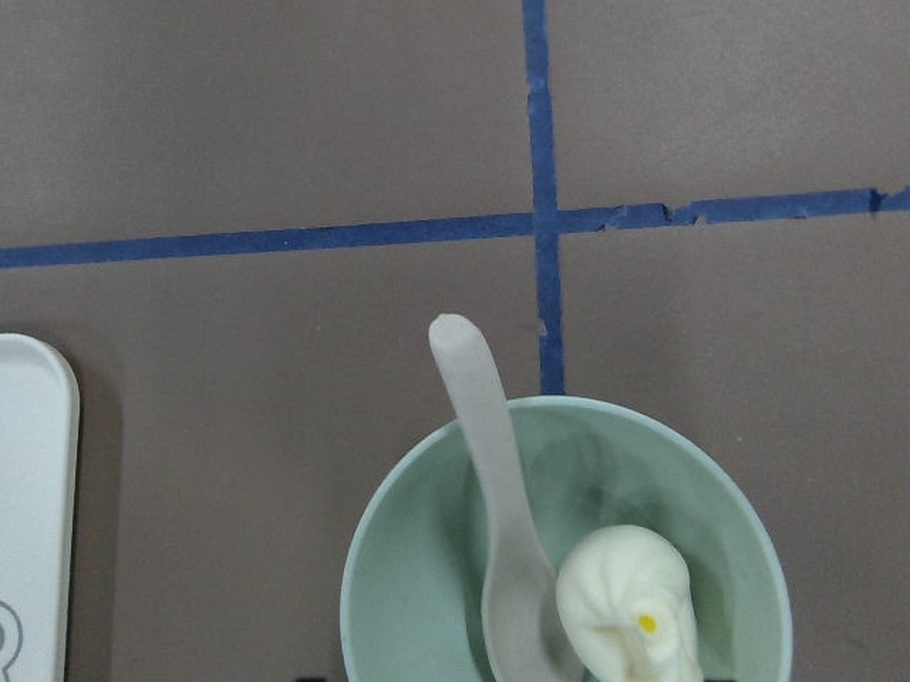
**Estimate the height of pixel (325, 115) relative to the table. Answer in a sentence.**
Its height is 0.000 m.

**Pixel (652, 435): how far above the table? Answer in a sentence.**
It's 0.047 m up.

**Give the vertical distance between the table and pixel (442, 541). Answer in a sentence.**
Its height is 0.019 m.

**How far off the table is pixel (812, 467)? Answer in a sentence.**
It's 0.000 m up.

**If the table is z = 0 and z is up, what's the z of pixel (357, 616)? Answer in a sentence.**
Its height is 0.050 m.

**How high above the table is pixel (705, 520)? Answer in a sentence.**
It's 0.034 m up.

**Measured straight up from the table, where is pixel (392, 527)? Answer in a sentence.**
It's 0.042 m up.

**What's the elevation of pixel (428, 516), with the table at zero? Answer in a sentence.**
Its height is 0.029 m.

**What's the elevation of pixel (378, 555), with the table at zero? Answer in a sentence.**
It's 0.044 m up.

